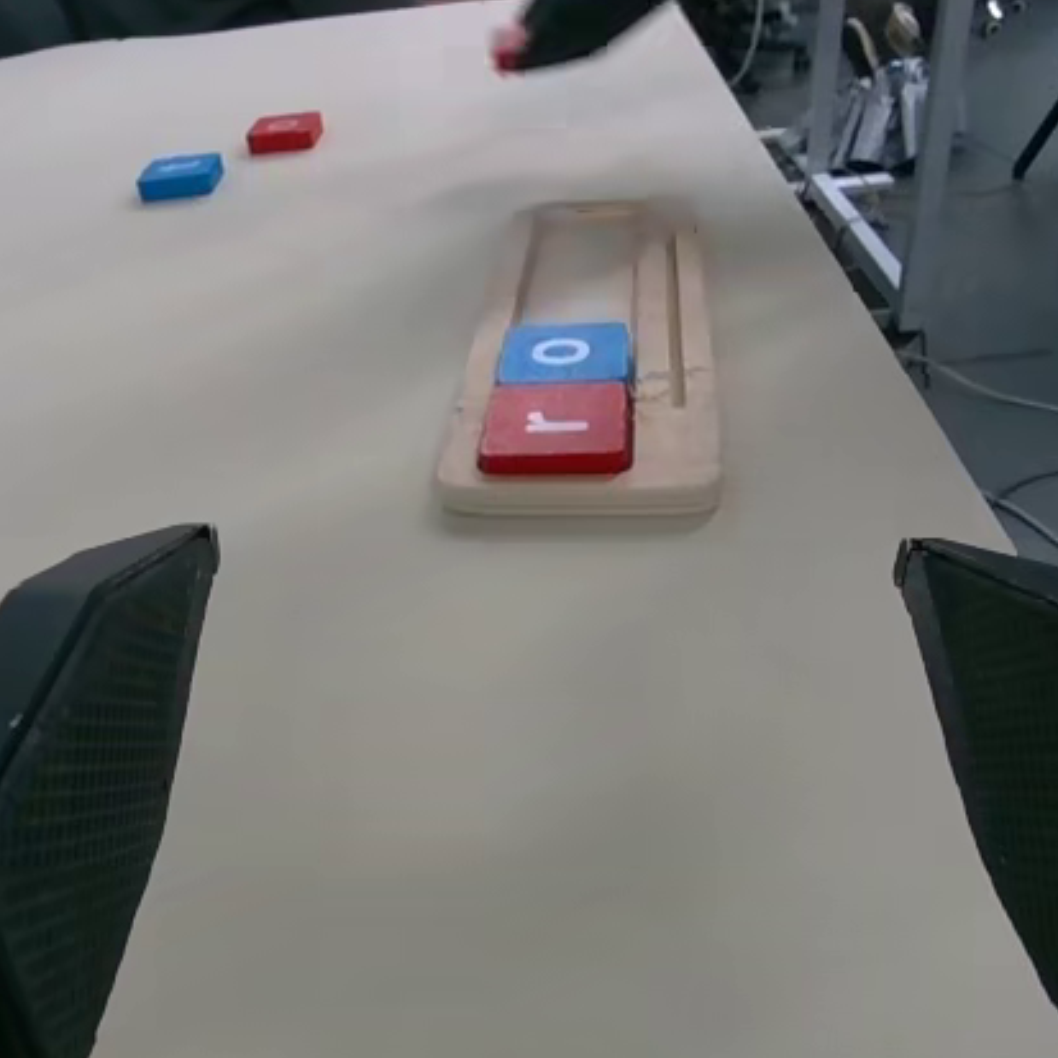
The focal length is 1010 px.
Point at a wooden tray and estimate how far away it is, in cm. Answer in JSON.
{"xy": [675, 477], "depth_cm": 20.7}
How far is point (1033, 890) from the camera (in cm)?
7.8
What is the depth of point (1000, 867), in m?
0.083
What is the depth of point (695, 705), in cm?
16.4
